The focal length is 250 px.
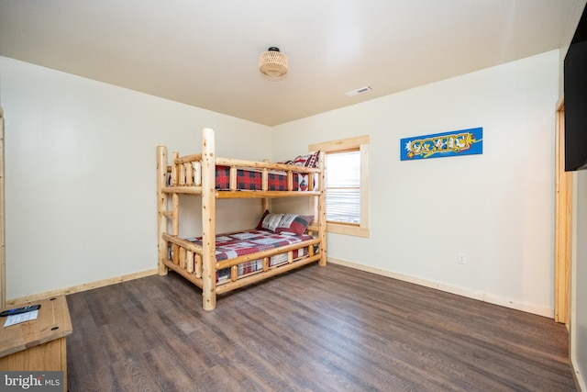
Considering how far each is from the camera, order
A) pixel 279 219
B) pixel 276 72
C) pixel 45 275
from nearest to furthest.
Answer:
pixel 276 72 < pixel 45 275 < pixel 279 219

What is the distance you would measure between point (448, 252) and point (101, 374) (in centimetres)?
336

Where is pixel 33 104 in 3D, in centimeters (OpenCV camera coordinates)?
(-272, -96, 261)

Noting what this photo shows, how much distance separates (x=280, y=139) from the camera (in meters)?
4.90

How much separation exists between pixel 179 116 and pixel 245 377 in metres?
3.44

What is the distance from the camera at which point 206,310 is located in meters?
2.46

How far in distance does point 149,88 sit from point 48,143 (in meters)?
1.24

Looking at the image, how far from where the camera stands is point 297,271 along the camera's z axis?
12.0 ft

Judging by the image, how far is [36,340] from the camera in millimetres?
1280

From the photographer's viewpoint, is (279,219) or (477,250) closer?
(477,250)

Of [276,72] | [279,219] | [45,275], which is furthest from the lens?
[279,219]

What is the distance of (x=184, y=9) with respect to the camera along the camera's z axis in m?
1.80

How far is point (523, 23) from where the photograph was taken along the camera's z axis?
1933 mm

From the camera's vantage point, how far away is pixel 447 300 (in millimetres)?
2680

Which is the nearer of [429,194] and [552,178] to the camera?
[552,178]

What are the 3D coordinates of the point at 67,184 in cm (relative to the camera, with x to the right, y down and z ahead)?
(-255, -13, 281)

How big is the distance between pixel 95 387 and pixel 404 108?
3.91 meters

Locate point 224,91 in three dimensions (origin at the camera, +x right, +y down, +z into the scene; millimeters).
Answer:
(-905, -1366, 3258)

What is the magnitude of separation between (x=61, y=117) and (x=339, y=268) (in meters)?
3.95

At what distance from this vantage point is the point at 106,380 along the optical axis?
1570mm

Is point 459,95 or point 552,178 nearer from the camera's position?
point 552,178

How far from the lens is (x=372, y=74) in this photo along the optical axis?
2.79 metres

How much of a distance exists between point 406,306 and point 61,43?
4.09m
